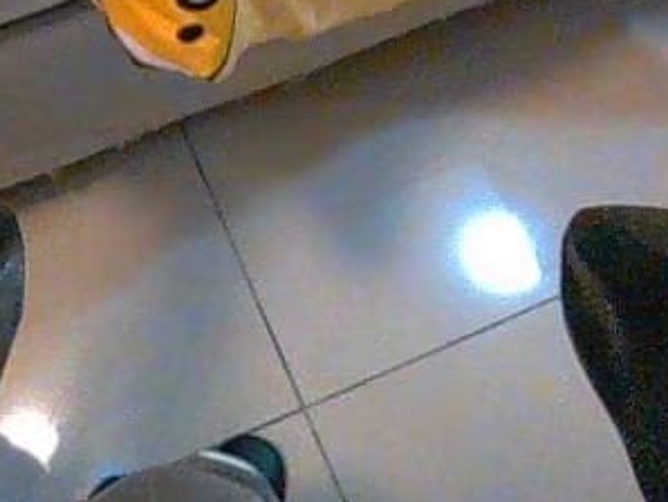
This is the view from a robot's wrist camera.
Along the viewing direction, how far away is the surface at (501, 252) in mm?
Answer:
738 millimetres
Along the viewing direction, how far away is the surface at (601, 339) in mm?
Answer:
101 millimetres
Along the viewing direction, how far away is the surface at (88, 426) in mm?
Answer:
672 millimetres
Along the viewing direction, how far away is the surface at (68, 222) in mm?
Answer:
701 millimetres
